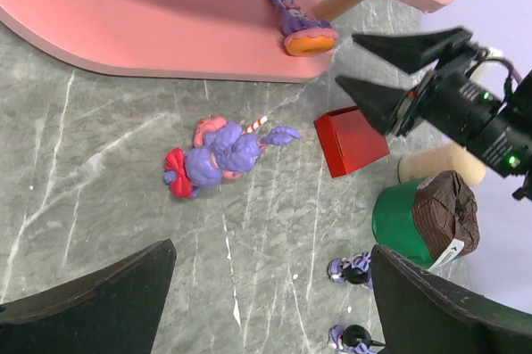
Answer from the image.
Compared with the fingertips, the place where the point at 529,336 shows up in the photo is lower.
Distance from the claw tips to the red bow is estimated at 0.174 m.
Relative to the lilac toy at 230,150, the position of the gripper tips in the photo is lower.
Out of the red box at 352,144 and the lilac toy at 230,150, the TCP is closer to the lilac toy.
